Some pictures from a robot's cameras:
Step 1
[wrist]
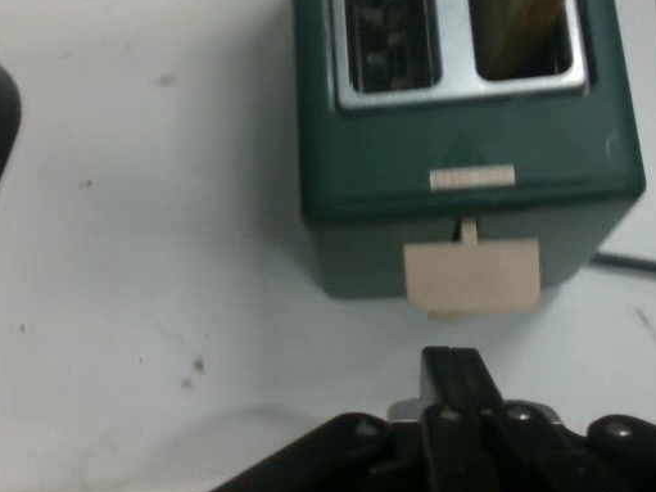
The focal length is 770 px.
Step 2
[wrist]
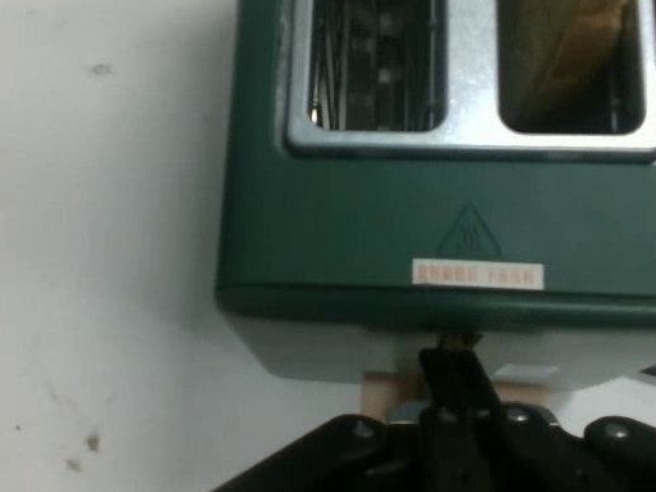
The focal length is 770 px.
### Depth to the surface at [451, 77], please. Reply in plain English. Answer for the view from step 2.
Close to 8.0in.

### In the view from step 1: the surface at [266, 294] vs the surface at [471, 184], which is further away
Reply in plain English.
The surface at [266, 294], by depth.

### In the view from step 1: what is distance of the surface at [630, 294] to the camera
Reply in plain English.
Estimated at 17.2in.

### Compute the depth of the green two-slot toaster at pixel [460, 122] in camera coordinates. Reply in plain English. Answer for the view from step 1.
Depth: 11.8in.

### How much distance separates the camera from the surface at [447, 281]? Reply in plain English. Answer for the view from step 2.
Around 7.5in.

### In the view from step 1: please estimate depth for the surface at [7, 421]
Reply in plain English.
Depth: 17.6in.

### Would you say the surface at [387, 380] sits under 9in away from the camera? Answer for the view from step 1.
no

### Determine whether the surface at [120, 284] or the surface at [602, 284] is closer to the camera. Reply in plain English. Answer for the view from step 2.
The surface at [602, 284], it seems.

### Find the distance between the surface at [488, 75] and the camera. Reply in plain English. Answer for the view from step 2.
Roughly 8.0in from the viewpoint.

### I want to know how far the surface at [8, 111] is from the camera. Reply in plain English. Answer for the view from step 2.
Somewhere near 15.4in.

